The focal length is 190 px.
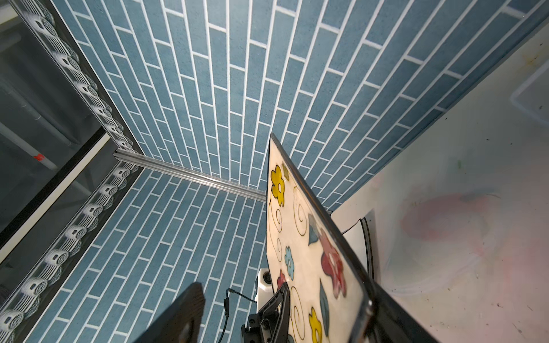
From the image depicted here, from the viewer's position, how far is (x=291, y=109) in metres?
0.495

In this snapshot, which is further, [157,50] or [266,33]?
[157,50]

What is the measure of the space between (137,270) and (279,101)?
68.9cm

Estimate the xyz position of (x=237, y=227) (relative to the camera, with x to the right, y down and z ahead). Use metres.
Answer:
(-0.169, 0.184, 0.786)

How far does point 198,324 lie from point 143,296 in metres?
0.725

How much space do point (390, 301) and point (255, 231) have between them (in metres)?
0.751

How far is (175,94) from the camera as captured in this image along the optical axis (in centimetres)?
52.9

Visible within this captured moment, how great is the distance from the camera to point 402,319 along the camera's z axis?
0.067 m

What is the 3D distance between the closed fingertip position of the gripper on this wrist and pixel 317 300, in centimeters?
6.5

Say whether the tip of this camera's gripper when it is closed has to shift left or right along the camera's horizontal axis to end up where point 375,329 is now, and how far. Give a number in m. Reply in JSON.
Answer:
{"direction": "right", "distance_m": 0.040}

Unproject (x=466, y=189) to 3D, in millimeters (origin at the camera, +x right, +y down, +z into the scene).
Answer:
(303, 13, 313)

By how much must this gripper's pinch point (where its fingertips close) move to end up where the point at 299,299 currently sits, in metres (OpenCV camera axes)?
(0.021, 0.060, 0.097)

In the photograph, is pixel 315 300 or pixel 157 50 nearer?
pixel 315 300

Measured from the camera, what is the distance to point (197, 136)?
65.5 centimetres

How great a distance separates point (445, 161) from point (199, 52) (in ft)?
1.779

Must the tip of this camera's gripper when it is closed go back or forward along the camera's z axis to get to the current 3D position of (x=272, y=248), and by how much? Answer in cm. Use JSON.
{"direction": "forward", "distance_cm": 19.1}

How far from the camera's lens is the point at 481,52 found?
32.7 centimetres

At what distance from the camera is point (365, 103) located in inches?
17.40

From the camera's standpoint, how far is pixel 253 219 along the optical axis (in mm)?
817

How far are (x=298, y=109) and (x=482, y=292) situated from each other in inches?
17.49

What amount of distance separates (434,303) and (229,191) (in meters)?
0.731

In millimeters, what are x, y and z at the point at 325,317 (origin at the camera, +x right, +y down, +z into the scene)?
(31, 86, 129)

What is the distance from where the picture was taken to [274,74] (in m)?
0.431

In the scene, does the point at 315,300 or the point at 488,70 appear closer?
the point at 315,300

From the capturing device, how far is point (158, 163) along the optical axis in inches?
32.70

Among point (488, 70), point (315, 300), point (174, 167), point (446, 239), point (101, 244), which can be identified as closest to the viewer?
point (315, 300)

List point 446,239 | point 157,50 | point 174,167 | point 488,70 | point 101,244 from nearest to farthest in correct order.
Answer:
point 446,239
point 488,70
point 157,50
point 101,244
point 174,167
